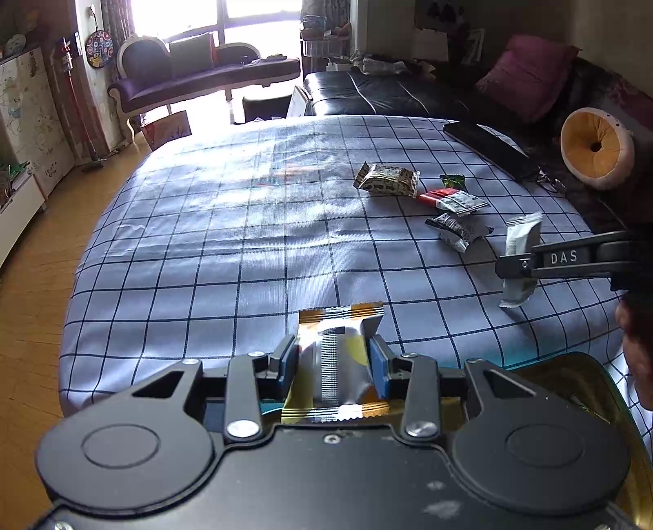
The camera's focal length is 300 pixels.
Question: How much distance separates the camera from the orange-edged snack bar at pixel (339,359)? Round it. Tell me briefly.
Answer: Depth: 0.13 meters.

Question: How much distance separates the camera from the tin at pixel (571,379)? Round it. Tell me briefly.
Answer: Depth: 0.20 meters.

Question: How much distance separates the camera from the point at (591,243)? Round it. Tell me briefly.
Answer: Depth: 0.13 meters.

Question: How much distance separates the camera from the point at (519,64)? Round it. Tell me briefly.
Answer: Depth: 1.27 meters.

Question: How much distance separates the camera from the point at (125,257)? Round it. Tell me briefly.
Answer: Depth: 0.27 meters.

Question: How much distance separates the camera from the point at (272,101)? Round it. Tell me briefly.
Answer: Depth: 1.53 meters.

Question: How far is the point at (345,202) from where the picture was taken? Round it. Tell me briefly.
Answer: It's 0.32 meters away.

